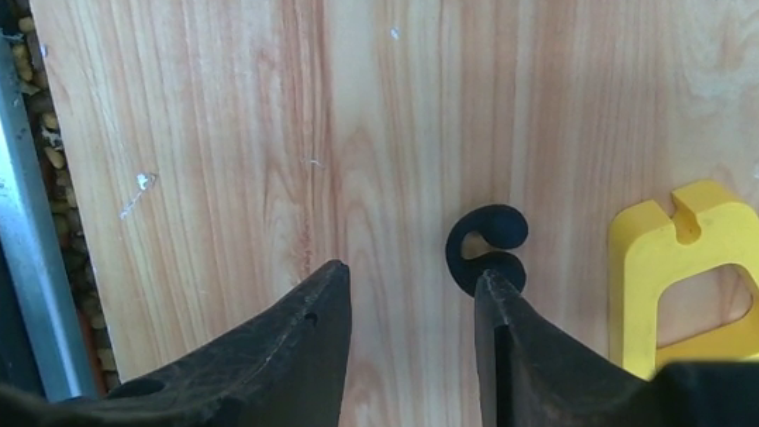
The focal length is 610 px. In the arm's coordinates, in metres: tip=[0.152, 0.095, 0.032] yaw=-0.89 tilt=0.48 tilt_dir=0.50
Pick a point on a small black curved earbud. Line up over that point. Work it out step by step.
Small black curved earbud: at (496, 223)
Going straight down, the gripper lands at: (406, 238)
Offset right in the picture ≈ 0.025 m
Offset up in the picture ≈ 0.005 m
Picture right, in the arm's axes = (cos(yaw), sin(yaw)) = (cos(-0.89), sin(-0.89)) = (0.629, -0.777)
Picture up, in the arm's axes = (-sin(yaw), cos(yaw)) = (0.777, 0.629)
Move = offset right · picture right + offset up · picture up = 0.025 · (0.629, -0.777) + 0.005 · (0.777, 0.629) = (0.020, -0.016) m
New position = tip + move = (0.152, 0.095) + (0.020, -0.016) = (0.172, 0.079) m
Distance to move = √(0.020² + (-0.016)²) = 0.026 m
Lined up already (within 0.02 m)? 0.026 ≥ 0.02, so no
